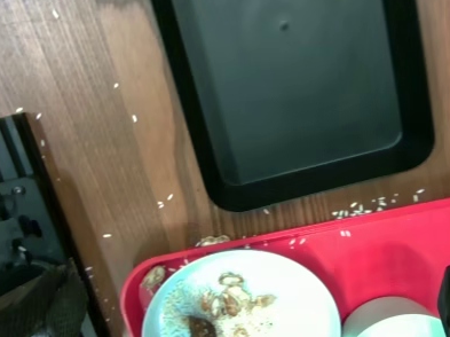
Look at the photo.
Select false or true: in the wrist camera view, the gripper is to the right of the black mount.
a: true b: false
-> a
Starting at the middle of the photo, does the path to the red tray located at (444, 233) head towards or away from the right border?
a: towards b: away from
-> a
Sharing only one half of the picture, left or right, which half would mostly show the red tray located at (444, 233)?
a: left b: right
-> b
